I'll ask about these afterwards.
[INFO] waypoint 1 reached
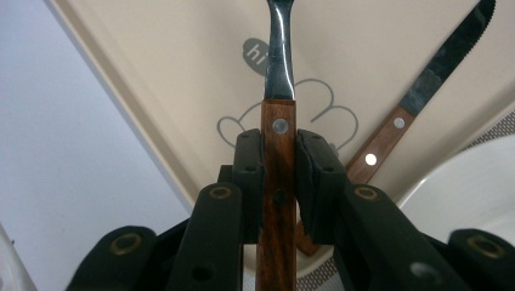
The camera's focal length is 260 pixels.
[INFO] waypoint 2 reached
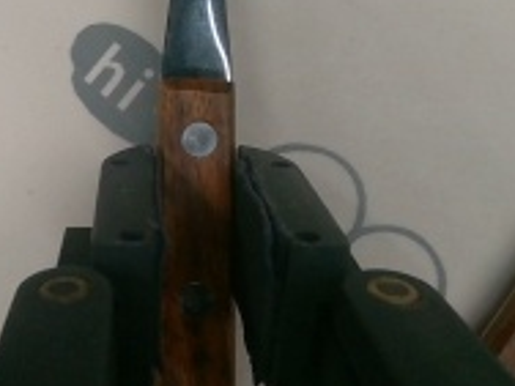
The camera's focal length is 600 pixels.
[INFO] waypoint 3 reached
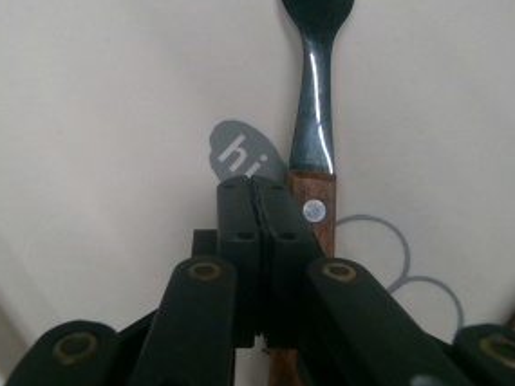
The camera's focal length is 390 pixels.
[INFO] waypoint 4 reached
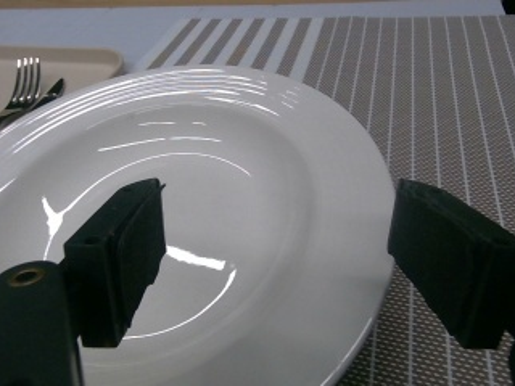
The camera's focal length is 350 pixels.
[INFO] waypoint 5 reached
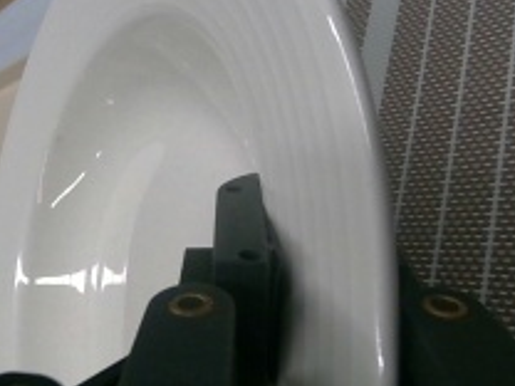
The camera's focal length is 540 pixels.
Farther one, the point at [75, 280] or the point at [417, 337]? point at [75, 280]
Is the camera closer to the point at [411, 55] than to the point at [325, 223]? Nope
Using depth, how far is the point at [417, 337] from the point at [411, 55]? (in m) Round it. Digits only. 0.12
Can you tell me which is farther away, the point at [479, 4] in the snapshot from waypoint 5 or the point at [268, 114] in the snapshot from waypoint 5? point at [479, 4] in the snapshot from waypoint 5
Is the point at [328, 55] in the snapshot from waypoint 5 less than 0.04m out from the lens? Nope
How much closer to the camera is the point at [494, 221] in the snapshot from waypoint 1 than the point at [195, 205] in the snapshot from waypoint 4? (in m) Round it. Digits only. 0.06
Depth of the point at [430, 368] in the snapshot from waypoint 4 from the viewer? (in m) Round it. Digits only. 0.13
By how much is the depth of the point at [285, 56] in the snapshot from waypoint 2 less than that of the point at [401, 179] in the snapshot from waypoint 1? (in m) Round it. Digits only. 0.02
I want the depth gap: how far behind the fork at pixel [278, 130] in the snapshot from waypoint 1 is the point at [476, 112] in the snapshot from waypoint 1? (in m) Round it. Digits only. 0.06
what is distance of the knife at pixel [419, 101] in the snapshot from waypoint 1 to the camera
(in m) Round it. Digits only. 0.15
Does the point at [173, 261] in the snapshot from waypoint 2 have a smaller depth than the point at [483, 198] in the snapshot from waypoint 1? Yep
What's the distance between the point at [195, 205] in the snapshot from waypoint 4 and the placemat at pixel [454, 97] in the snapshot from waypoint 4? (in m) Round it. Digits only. 0.18
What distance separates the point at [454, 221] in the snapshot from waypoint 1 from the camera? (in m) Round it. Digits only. 0.12
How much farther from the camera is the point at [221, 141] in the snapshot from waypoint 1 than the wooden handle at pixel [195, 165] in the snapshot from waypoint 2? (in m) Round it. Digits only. 0.07
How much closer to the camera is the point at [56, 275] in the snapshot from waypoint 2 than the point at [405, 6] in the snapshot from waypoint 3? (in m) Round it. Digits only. 0.06
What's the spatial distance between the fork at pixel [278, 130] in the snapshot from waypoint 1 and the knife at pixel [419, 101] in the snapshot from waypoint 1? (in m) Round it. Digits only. 0.11
